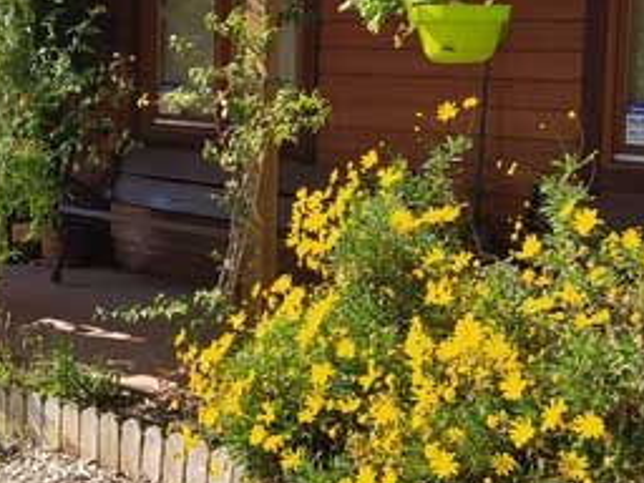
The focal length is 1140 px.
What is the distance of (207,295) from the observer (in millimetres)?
4297

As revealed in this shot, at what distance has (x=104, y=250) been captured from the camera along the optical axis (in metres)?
7.08

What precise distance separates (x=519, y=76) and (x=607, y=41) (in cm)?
47

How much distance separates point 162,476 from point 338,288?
42.0 inches

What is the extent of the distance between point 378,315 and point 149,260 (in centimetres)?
394

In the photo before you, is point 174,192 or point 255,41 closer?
point 255,41

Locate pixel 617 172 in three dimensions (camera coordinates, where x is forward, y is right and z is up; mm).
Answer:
(5646, 1411, 341)

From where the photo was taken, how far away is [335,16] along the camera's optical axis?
6372mm

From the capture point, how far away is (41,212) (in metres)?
4.60

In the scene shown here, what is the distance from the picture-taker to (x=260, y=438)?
9.85ft

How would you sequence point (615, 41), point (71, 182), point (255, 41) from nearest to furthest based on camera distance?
1. point (255, 41)
2. point (615, 41)
3. point (71, 182)

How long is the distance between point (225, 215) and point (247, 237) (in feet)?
5.49

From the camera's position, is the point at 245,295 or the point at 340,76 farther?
the point at 340,76

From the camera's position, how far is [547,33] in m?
5.74

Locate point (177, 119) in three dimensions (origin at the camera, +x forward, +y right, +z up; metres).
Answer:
(7.06, -0.90, 0.76)

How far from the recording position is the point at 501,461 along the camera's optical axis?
2.60 meters

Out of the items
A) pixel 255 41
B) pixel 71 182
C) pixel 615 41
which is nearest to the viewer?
pixel 255 41

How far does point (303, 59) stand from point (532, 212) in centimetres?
172

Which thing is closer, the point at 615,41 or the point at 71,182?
the point at 615,41

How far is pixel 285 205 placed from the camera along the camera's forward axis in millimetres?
6017

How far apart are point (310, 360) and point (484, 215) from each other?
2.98 metres

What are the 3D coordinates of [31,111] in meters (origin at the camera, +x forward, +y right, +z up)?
(4.47, -1.17, 0.52)

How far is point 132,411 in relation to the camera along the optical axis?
4.36 m
